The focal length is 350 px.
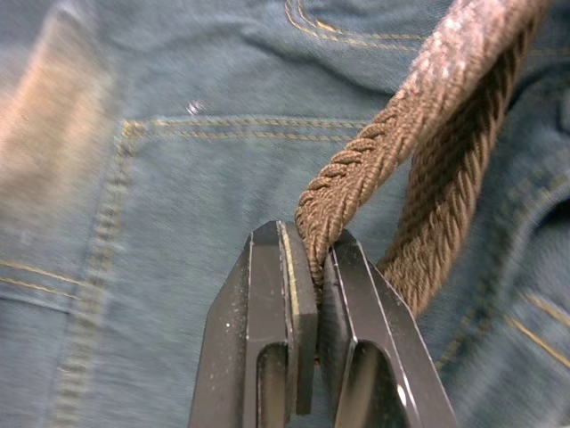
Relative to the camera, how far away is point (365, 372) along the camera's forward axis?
0.199ft

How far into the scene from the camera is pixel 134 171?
178 millimetres

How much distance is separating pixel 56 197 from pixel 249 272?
16.2 centimetres

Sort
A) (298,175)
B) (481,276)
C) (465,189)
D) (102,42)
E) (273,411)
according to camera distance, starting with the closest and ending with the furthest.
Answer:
(273,411), (465,189), (481,276), (298,175), (102,42)

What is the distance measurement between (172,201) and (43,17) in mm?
153

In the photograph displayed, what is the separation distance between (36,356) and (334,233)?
0.164 metres

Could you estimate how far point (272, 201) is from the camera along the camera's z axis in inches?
6.12

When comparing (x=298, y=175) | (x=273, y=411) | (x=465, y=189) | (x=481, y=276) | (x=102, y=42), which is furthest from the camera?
(x=102, y=42)

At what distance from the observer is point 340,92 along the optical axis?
0.524 ft

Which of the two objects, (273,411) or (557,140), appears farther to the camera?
(557,140)

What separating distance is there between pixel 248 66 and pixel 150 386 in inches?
5.99

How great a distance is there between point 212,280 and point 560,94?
154 millimetres

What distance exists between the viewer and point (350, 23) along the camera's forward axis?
6.47 inches

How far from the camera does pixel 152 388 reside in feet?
0.474

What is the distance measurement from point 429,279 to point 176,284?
10.5 centimetres

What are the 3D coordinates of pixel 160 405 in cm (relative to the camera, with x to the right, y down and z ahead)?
(-5.0, 7.8, 14.2)

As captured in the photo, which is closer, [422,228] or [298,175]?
[422,228]

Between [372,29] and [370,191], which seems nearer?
[370,191]

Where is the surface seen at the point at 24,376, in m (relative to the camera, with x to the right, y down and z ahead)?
(-0.118, 0.074, 0.160)

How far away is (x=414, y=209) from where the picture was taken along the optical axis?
106mm

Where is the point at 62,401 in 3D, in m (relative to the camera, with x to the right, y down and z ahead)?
(-0.096, 0.082, 0.153)

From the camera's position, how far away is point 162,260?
0.160 metres

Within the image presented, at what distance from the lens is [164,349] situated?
147mm
